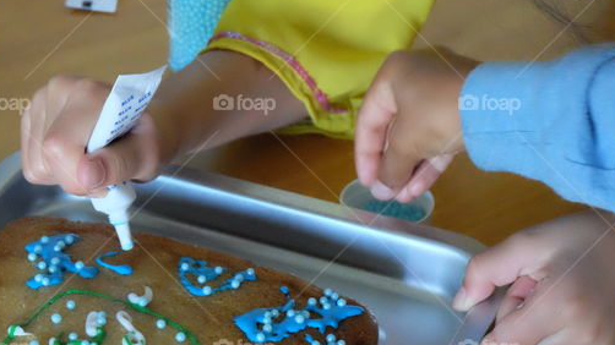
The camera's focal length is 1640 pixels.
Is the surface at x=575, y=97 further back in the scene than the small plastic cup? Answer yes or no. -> no
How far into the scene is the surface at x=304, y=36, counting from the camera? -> 0.875 metres
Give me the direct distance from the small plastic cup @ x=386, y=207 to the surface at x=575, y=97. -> 0.183 metres
